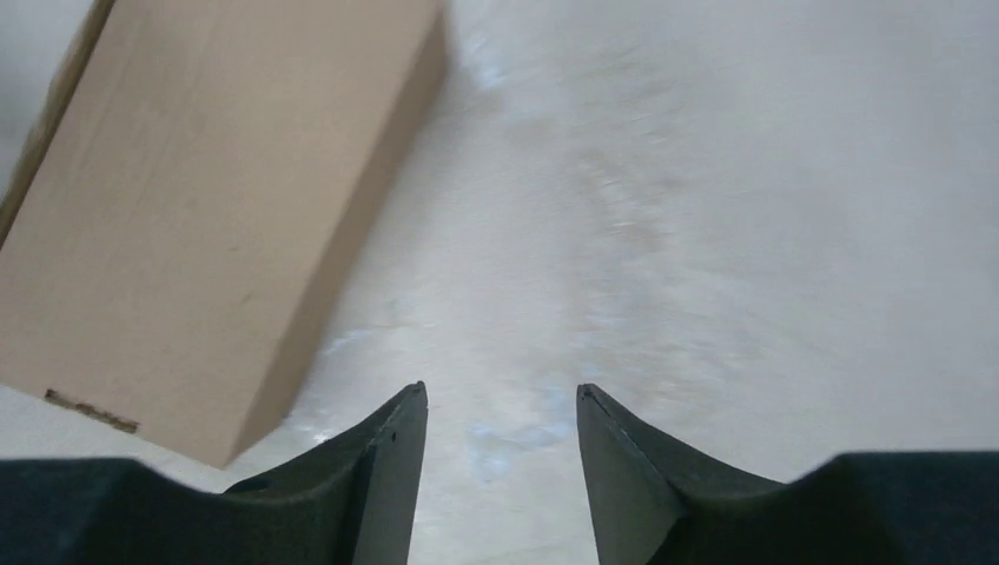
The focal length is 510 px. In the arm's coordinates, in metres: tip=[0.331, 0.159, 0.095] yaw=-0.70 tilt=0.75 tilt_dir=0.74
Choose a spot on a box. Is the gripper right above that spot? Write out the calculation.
Box: at (247, 106)
Spot straight below the gripper: (478, 368)
Error right in the image ~ -0.078 m
Error up in the image ~ 0.095 m
Image right, in the arm's axes = (cos(yaw), sin(yaw)) = (cos(-0.70), sin(-0.70)) = (0.765, -0.644)
Image up, in the arm's axes = (-sin(yaw), cos(yaw)) = (0.644, 0.765)
Move = error right * image right + error up * image up = -0.078 * (0.765, -0.644) + 0.095 * (0.644, 0.765) = (0.002, 0.123) m
Target = tip + move = (0.331, 0.159) + (0.002, 0.123) = (0.333, 0.282) m
Length of the move = sqrt(0.002**2 + 0.123**2) = 0.123 m
Lined up (within 0.02 m)? 0.123 >= 0.02, so no
